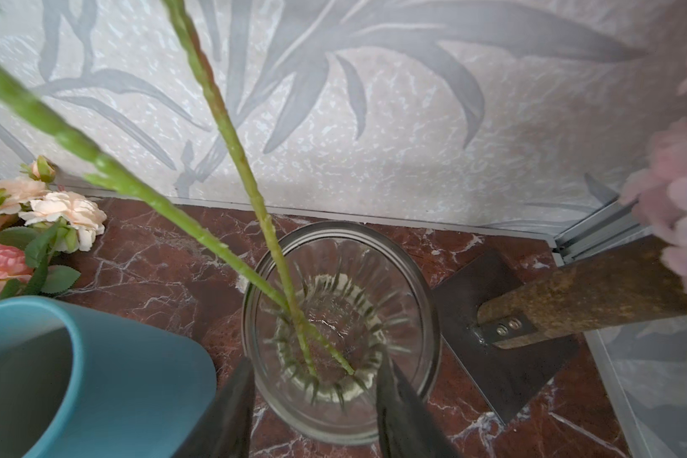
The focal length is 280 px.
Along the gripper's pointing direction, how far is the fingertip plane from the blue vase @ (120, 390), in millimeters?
24 millimeters.
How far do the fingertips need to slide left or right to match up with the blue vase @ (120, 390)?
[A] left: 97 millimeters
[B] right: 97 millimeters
[A] left: 97 millimeters
